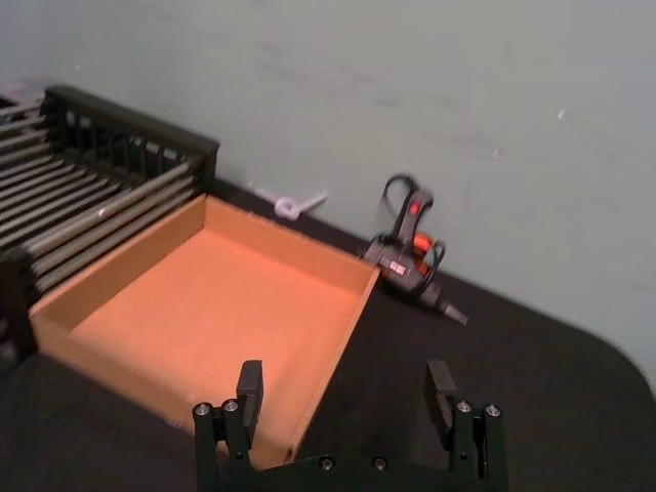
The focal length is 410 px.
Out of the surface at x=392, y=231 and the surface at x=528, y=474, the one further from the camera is the surface at x=392, y=231.
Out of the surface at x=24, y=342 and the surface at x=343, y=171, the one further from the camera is the surface at x=343, y=171.
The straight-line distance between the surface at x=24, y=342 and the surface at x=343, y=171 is 0.333 m.
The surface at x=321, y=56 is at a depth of 0.411 m.
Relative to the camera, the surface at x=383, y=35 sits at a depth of 0.379 m.
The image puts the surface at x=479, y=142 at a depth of 0.393 m.
